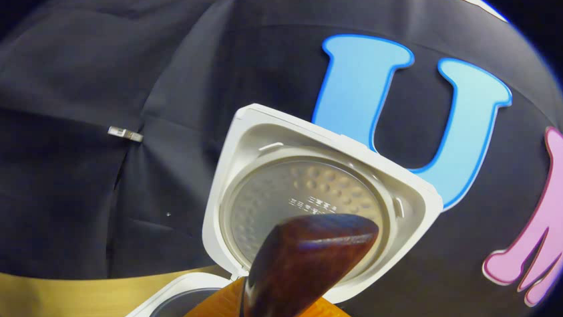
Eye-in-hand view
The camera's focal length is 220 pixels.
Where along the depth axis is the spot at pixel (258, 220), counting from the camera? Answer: ~8.8 inches
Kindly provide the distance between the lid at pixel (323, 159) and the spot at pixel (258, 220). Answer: ~4.0 inches
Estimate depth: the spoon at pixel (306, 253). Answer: ~2.2 inches
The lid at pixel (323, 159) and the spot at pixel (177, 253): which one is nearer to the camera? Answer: the lid at pixel (323, 159)
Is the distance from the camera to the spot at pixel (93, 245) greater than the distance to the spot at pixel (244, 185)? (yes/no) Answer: yes
